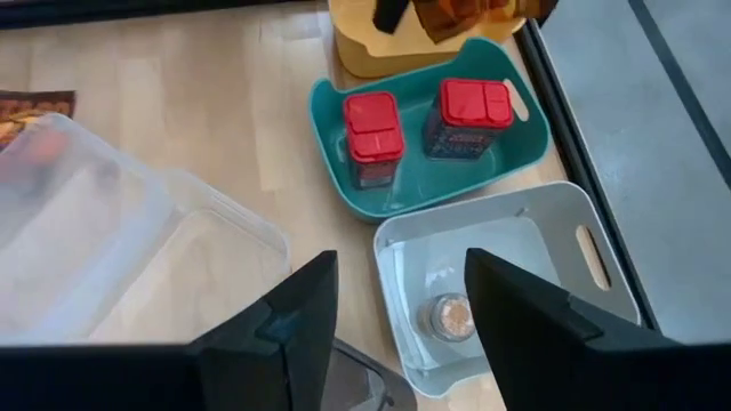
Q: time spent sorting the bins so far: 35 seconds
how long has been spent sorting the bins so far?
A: 35 seconds
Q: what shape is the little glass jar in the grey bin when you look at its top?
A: round
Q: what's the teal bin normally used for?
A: storing and organizing things
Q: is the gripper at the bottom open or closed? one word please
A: open
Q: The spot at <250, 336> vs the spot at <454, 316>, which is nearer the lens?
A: spot at <250, 336>
